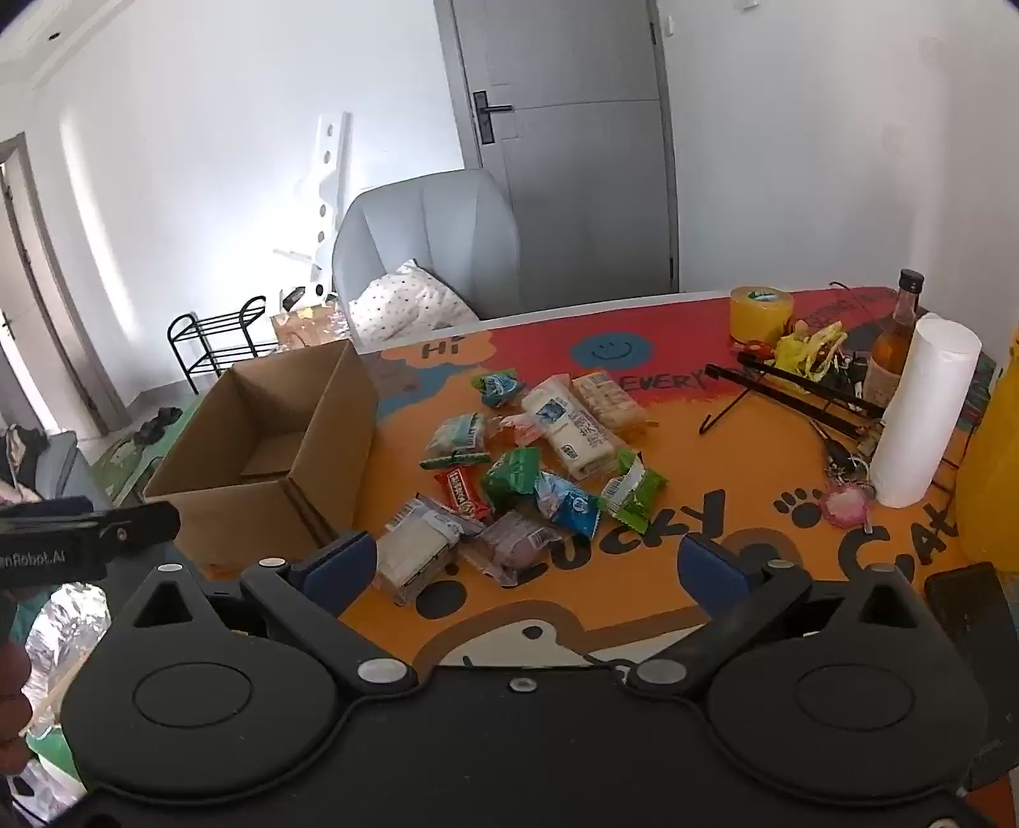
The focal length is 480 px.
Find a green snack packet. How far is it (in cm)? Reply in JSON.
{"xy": [514, 472], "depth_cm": 34.7}
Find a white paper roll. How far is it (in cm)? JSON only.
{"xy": [921, 418], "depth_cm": 24.7}
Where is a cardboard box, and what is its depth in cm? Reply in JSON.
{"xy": [242, 507], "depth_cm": 29.0}
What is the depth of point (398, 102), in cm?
157.9
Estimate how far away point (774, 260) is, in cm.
112.5
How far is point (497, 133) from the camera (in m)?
1.687
